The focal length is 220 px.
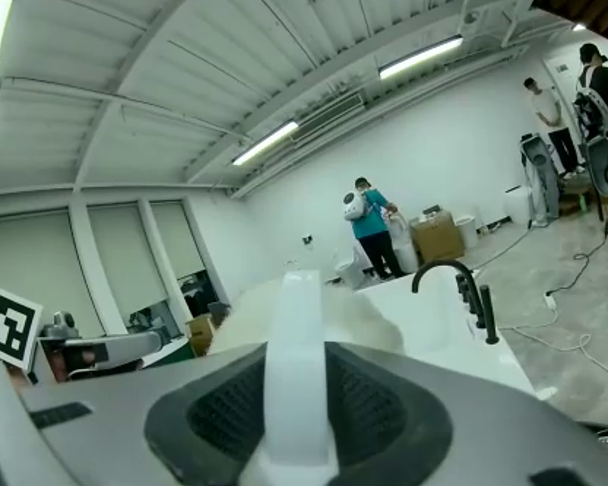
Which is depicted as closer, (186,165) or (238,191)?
(186,165)

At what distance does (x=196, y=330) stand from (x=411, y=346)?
2.285 meters

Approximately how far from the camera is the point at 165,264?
2667mm

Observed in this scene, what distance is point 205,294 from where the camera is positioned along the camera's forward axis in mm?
3310

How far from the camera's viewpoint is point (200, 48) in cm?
136.5

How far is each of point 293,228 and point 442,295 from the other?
3223mm

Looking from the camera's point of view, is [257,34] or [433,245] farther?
[433,245]

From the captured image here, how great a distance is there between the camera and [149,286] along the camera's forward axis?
2.528 m

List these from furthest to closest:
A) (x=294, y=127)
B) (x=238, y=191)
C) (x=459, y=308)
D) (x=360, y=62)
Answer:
(x=238, y=191), (x=294, y=127), (x=360, y=62), (x=459, y=308)

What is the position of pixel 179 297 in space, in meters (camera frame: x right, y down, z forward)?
(-1.659, 0.727, 2.690)

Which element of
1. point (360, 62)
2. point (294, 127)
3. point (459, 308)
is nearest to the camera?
point (459, 308)

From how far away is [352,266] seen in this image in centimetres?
343.4

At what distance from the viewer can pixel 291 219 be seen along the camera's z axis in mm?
4197

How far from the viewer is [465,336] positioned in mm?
1086

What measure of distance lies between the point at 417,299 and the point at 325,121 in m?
2.771

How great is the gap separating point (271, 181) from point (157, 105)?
2.674m

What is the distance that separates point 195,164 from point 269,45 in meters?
1.985

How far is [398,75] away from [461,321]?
351.6cm

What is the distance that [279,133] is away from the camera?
8.771ft

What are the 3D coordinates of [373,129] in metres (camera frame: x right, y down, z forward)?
(1.174, -1.924, 3.376)

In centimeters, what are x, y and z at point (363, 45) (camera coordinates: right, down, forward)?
(64.2, -214.5, 186.6)

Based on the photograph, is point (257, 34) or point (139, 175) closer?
point (257, 34)

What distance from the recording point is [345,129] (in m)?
3.193
